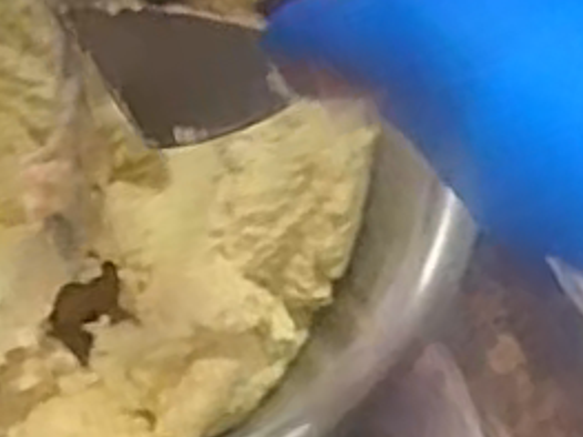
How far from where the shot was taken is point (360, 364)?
1.746 feet

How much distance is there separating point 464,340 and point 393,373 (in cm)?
28.8

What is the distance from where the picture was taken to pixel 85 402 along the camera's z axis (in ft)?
2.040

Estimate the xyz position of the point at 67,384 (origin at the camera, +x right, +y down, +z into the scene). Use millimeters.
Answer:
(-109, 82, 632)

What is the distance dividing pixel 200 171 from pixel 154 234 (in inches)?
2.14

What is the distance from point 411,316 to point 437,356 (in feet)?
0.739

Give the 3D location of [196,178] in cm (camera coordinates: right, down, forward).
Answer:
(-5.1, -2.1, 69.3)

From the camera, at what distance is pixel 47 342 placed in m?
0.617

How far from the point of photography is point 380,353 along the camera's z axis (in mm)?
529

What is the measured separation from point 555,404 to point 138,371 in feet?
0.971

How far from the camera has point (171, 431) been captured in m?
0.603

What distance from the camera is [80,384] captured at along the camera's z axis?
0.633m

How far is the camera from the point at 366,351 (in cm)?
53.1

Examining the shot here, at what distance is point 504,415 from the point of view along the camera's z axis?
2.639 feet

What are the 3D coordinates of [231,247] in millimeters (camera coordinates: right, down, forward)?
(-29, 14, 626)

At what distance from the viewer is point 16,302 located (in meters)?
0.600
